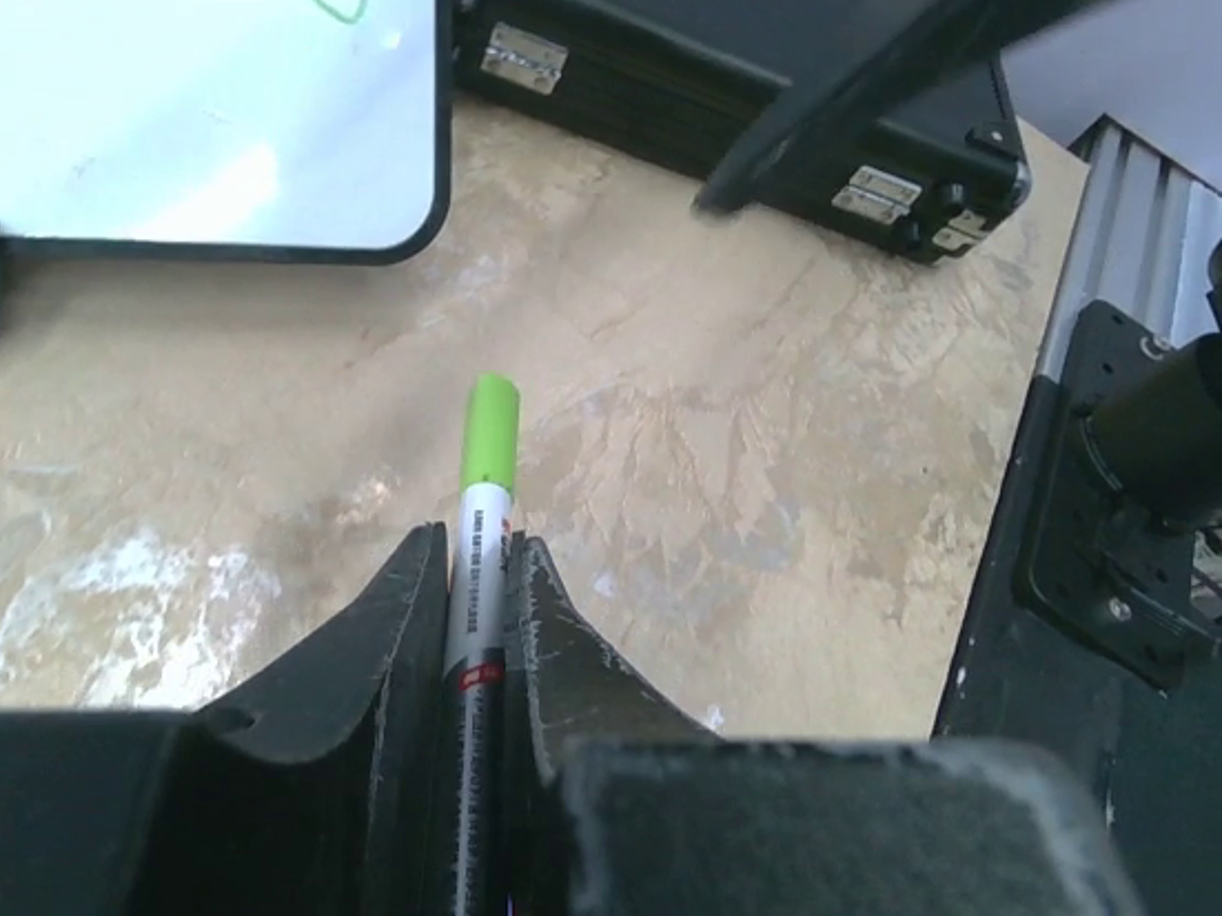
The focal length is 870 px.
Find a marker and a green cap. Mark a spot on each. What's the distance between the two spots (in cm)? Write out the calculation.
Marker: at (464, 906), depth ≈ 9.5 cm
Green cap: at (491, 429), depth ≈ 17.4 cm
Difference in the image plane ≈ 5.1 cm
Depth difference = 17.4 - 9.5 = 7.9 cm
Total distance = √(difference in the image plane² + depth difference²) = √(5.1² + 7.9²) = 9.4 cm
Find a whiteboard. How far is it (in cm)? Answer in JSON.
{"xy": [56, 56], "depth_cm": 24.5}
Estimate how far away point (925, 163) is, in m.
0.375
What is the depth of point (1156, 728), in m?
0.316
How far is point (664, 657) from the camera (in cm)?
27.8
